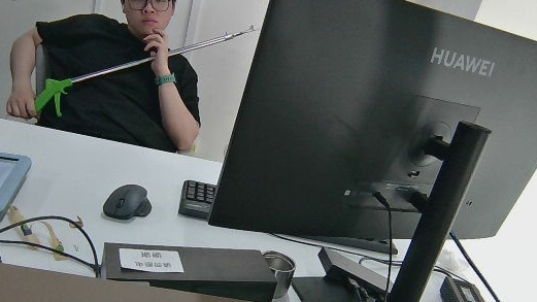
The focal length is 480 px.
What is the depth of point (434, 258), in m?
0.613
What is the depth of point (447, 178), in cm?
58.0
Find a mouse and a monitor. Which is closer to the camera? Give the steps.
Mouse: at (128, 202), depth ≈ 83.5 cm
Monitor: at (362, 74), depth ≈ 55.1 cm
Compare the depths: 55.1 < 83.5
Closer: monitor
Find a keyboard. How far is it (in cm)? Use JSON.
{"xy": [197, 197], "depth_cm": 94.0}
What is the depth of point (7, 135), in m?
1.029
